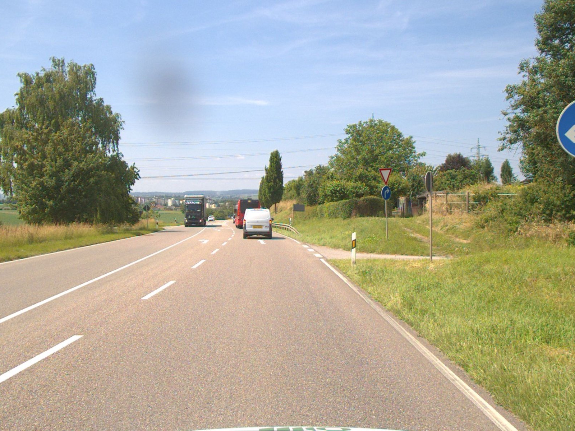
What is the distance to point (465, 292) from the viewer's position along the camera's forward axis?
1065cm

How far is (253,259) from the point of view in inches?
815

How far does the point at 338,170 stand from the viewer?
3082 inches

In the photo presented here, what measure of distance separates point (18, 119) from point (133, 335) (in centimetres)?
4837

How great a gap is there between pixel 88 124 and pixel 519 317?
50.5m

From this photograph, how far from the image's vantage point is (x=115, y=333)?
7.53m

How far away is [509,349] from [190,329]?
3.99m

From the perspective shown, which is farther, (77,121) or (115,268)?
(77,121)

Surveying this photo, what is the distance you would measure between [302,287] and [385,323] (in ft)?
13.3

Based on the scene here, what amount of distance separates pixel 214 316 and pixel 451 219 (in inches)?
884

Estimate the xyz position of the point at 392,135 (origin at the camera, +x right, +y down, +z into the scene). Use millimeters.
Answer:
(13230, -9668, 73535)

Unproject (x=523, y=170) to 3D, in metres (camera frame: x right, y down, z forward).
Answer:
(17.13, -3.16, 42.64)

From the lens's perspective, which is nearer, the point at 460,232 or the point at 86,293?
the point at 86,293

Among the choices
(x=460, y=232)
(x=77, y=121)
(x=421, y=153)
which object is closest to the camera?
(x=460, y=232)

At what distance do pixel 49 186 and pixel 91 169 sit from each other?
3.09 meters

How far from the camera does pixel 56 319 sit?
8436 millimetres

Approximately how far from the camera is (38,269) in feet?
53.9

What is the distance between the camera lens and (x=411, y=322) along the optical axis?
8308mm

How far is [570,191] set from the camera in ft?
74.3

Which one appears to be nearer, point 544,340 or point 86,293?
point 544,340

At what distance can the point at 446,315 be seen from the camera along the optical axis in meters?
8.10

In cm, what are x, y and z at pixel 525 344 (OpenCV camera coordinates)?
(263, 136, 649)

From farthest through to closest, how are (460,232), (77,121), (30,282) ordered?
(77,121)
(460,232)
(30,282)
